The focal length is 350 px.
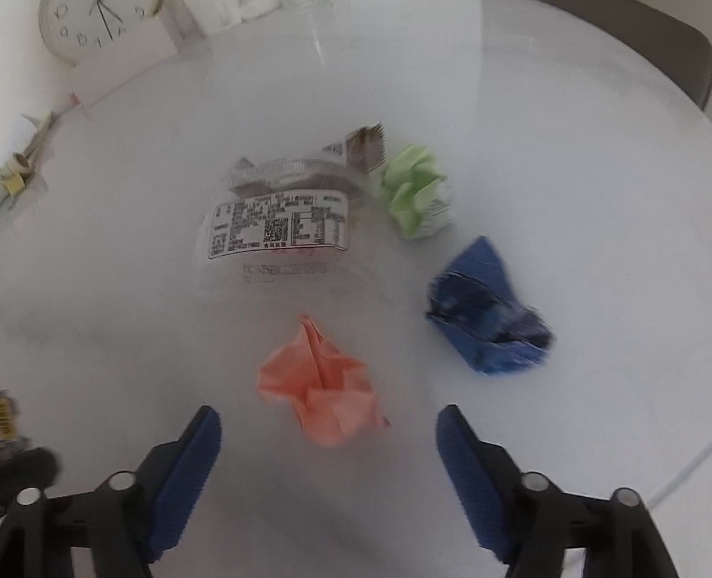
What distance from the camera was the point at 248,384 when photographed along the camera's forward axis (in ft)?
0.482

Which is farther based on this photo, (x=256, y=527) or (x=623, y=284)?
(x=623, y=284)

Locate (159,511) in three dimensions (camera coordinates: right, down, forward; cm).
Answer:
(-4.2, 4.8, 5.7)

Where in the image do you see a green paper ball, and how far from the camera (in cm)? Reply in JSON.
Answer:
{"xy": [415, 190], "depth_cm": 15.4}

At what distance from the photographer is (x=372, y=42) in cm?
30.2

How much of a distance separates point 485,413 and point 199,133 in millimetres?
291

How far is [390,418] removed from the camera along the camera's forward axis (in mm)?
132

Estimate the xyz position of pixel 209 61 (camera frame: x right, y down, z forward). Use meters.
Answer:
(-0.180, -0.302, 0.361)

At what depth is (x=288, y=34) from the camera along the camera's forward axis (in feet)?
1.167

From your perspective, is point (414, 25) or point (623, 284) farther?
point (414, 25)

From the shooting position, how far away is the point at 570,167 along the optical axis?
0.184 meters

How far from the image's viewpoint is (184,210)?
211mm

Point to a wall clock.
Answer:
[102,1]

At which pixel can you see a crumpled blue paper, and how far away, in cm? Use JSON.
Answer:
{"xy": [482, 308], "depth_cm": 12.4}

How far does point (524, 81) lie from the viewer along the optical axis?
0.237 meters

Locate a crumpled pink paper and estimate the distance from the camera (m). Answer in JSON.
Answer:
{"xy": [321, 383], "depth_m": 0.123}

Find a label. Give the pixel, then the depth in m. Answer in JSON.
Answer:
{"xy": [277, 223], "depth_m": 0.140}

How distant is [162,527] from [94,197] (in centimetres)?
31.2

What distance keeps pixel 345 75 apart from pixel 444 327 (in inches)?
9.52

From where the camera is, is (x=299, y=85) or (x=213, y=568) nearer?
(x=213, y=568)

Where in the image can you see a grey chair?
(614, 16)

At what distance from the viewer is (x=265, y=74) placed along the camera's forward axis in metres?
0.296

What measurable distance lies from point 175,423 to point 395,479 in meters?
0.103
